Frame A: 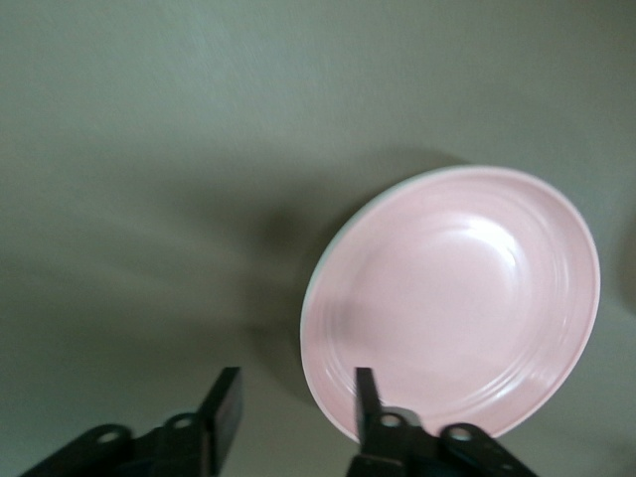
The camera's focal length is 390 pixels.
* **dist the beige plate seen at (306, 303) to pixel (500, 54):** 18.8 centimeters
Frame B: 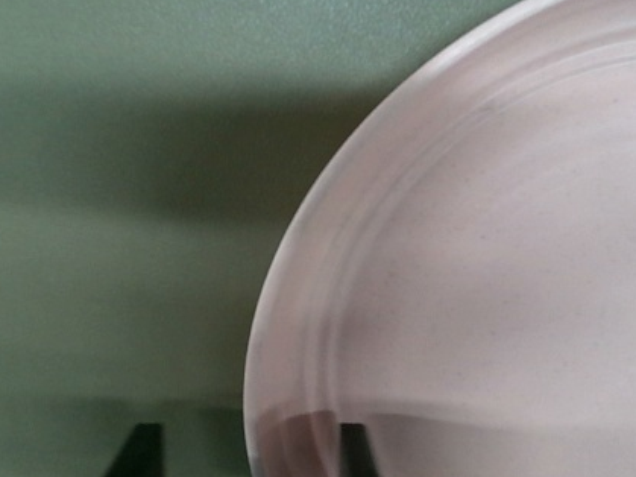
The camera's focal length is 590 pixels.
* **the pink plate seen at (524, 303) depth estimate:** 14.7 centimeters
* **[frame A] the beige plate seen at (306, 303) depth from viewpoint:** 23.2 centimeters
